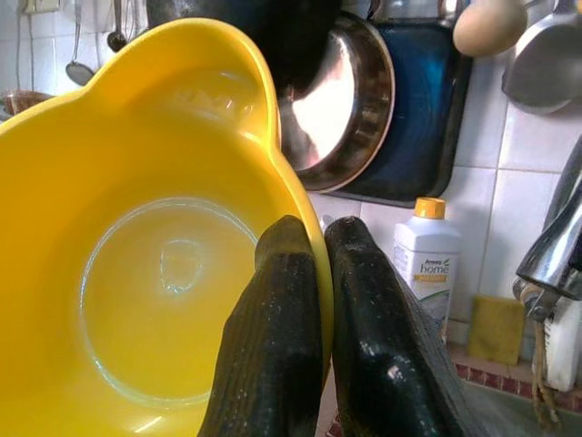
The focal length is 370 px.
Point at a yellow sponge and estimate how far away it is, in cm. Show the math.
Pixel: (497, 318)
Edge pixels: (492, 360), (500, 298)
Span in the image = sqrt((500 - 492)^2 + (360 - 298)^2) = 63 px
True span: about 9.3 cm
Depth = focal length * true span / span in the image = 370 * 9.3 / 63 = 54.6 cm
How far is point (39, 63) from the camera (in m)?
0.974
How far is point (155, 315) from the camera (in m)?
0.141
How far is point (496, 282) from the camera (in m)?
0.547
